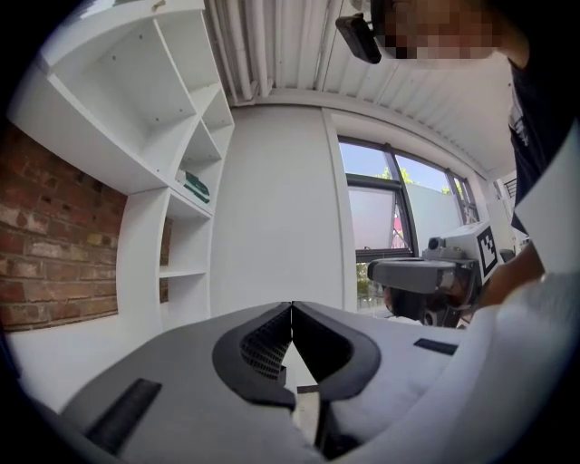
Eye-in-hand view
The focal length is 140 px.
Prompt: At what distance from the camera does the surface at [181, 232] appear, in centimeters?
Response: ~56.6 cm

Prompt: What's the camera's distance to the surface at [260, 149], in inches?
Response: ~44.5 in

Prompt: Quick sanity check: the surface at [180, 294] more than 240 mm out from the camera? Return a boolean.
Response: true

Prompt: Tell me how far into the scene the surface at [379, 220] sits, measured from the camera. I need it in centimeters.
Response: ~150.5 cm

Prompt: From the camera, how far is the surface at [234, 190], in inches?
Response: ~40.2 in

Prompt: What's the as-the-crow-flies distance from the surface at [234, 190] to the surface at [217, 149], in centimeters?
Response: ~43.3 cm

